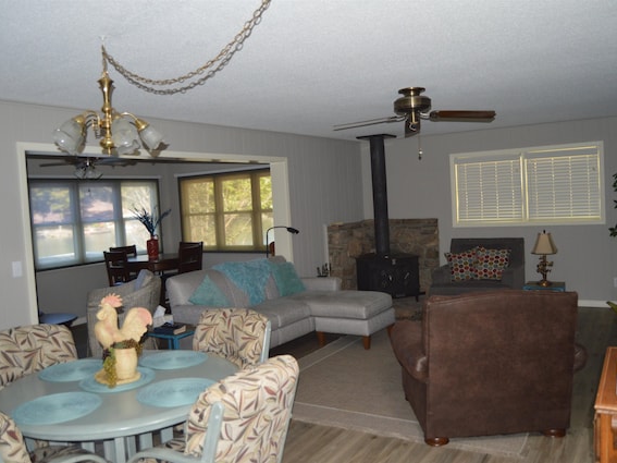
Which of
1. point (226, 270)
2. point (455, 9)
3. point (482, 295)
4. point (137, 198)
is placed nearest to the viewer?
point (455, 9)

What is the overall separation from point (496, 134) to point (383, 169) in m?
1.58

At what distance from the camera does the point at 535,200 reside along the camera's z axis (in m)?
7.36

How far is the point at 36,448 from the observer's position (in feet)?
8.79

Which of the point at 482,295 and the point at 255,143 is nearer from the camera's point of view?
the point at 482,295

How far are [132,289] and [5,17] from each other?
3.26 m

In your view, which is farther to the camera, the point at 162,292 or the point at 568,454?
the point at 162,292

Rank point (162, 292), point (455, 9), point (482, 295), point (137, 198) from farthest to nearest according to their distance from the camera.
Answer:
point (137, 198) → point (162, 292) → point (482, 295) → point (455, 9)

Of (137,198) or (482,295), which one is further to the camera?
(137,198)

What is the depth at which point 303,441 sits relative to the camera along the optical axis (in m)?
3.62

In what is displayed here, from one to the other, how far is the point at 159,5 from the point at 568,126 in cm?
611

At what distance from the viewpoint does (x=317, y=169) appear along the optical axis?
24.8ft

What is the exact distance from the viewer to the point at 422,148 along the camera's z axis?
26.5 ft

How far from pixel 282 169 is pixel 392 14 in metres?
4.42

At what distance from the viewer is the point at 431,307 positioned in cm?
314

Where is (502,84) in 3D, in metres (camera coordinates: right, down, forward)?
(1.50, -1.14, 4.36)

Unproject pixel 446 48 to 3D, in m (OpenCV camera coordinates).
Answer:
(0.79, -1.04, 3.22)

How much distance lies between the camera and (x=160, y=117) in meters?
5.18

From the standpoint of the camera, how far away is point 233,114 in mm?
5224

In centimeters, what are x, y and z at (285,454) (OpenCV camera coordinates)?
(-14, 135, 342)

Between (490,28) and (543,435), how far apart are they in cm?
242

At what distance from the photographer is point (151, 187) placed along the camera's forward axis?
382 inches

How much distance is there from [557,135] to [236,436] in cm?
641
